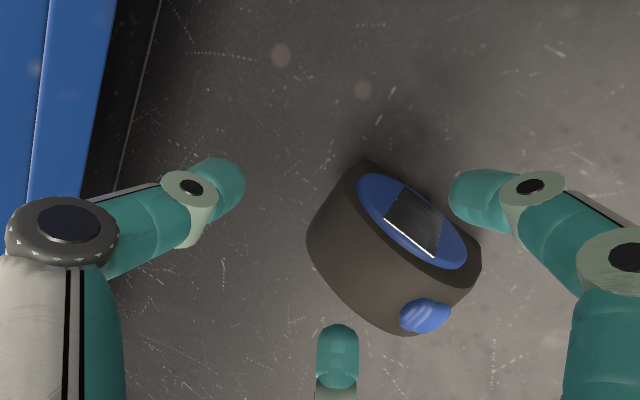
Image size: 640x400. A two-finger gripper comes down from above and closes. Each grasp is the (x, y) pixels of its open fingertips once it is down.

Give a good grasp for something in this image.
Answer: [[358, 317], [446, 167]]

